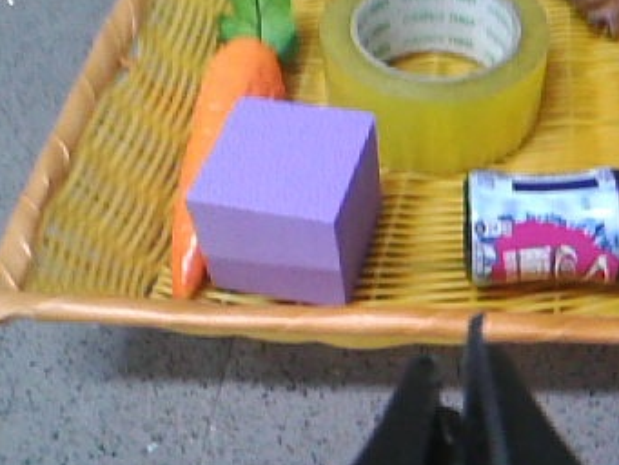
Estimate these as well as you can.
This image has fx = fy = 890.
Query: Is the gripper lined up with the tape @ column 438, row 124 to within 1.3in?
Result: No.
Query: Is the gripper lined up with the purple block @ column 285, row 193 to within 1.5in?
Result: No.
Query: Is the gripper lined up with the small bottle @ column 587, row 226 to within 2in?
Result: No.
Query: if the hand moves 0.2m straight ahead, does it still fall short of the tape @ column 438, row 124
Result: Yes.
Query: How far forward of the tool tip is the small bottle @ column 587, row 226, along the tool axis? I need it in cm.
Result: The small bottle @ column 587, row 226: 22.4cm.
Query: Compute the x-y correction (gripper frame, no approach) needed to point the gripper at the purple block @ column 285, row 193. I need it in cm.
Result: Move the gripper 6.5cm left and 5.5cm down.
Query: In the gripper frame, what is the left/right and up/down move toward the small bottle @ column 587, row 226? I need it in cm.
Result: Shift 5.2cm right and 7.0cm down.
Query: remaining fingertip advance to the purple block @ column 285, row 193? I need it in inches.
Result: The purple block @ column 285, row 193: 8.6in.
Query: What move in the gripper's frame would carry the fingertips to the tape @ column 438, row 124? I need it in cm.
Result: It's 0.7cm left, 4.7cm down and 28.4cm forward.
